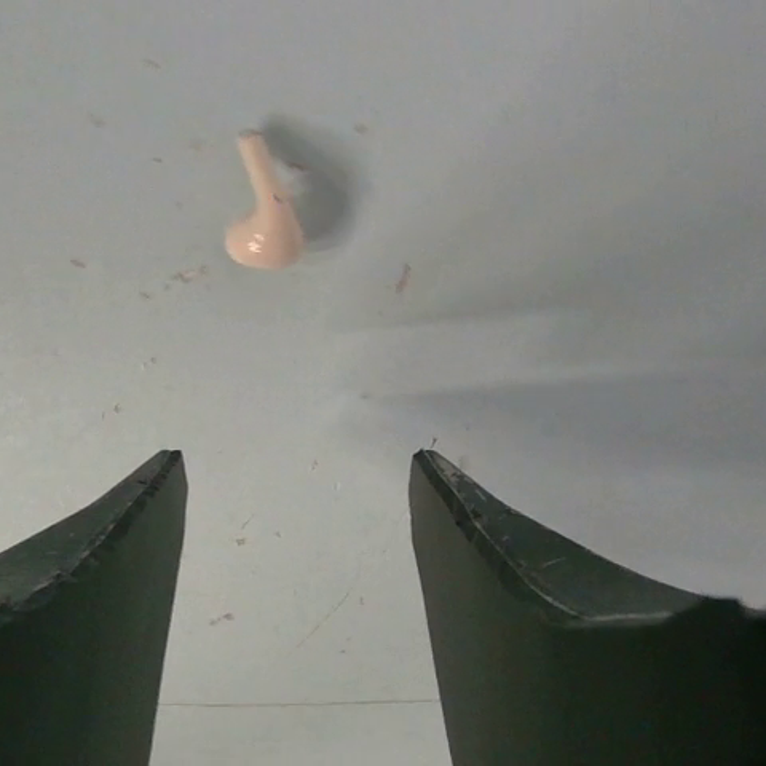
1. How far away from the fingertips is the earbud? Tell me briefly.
The straight-line distance between the gripper tips and the earbud is 5.7 cm.
